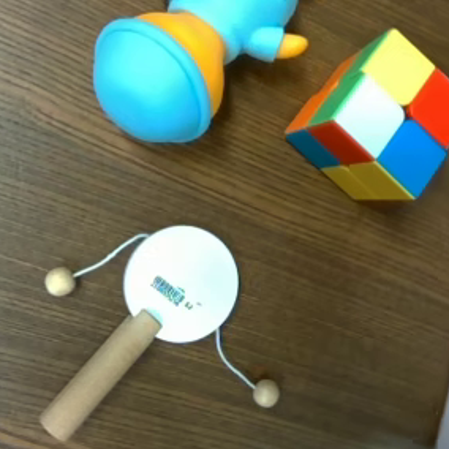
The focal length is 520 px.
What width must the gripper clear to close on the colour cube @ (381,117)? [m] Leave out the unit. 0.061
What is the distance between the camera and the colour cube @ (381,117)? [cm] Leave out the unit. 20.2
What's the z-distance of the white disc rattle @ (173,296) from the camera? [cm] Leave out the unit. 21.9
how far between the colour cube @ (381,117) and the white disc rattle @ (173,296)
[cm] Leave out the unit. 11.3
